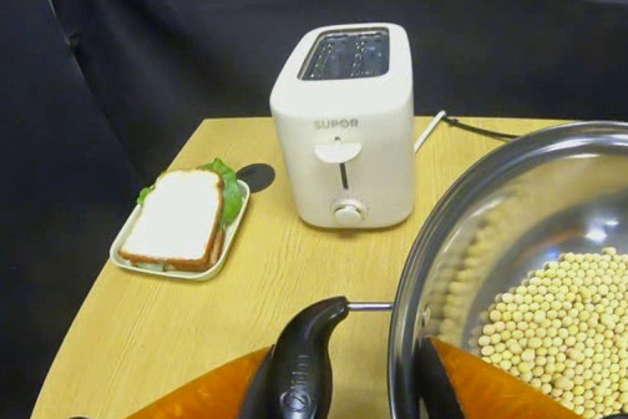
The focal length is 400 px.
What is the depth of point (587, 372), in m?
0.170
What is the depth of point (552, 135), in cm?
21.1
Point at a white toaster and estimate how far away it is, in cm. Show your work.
Position in the image: (345, 87)
Opposite edges: (276, 127), (413, 125)
Span in the image = sqrt((413 - 276)**2 + (127 - 125)**2) = 137 px
Actual span ~ 11.0 cm
Depth = focal length * actual span / span in the image = 400 * 11.0 / 137 = 32.1 cm
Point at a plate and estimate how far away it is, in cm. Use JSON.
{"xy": [173, 274], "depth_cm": 33.5}
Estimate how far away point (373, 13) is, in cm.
52.6
